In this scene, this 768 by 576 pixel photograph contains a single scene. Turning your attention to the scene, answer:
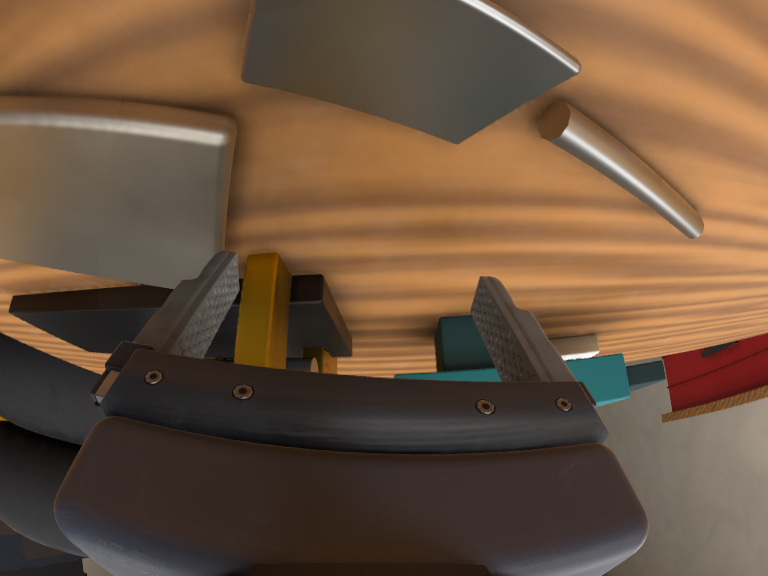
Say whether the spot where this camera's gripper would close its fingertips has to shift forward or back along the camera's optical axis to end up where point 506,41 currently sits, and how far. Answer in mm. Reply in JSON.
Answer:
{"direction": "back", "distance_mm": 96}

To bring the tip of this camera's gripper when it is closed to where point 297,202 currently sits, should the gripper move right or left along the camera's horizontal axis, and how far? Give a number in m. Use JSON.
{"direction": "left", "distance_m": 0.028}

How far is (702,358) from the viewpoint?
5.325 feet

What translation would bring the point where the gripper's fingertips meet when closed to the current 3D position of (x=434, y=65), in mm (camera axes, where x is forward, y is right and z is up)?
(-82, 25, 55)

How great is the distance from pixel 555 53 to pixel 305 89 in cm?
7.2

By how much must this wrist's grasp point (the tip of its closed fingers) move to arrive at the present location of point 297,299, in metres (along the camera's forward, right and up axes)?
(0.054, -0.041, -0.009)

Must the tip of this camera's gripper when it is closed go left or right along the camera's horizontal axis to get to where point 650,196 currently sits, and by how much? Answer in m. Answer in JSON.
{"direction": "right", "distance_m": 0.131}

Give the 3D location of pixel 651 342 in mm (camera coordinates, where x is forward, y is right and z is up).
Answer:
(470, 430, -88)

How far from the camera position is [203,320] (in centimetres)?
11.7

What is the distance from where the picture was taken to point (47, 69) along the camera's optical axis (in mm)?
71

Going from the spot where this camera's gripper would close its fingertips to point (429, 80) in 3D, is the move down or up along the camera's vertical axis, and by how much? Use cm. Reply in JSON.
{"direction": "up", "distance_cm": 5.5}

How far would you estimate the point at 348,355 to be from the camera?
33.6 cm

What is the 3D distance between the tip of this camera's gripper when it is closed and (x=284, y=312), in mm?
63

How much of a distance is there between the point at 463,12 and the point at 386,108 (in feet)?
0.156

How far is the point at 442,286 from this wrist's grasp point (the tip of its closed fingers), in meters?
0.100

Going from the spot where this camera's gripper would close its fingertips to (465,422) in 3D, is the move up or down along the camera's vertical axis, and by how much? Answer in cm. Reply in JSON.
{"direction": "down", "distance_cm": 2.9}

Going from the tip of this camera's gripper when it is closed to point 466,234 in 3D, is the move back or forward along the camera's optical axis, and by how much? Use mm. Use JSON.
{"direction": "forward", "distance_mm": 25}

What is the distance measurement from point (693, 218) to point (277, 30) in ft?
0.692

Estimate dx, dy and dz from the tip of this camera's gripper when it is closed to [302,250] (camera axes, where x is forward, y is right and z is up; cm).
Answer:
(3.6, -3.4, 1.9)

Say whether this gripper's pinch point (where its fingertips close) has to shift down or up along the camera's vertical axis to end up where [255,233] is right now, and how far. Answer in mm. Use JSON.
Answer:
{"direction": "up", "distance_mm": 26}
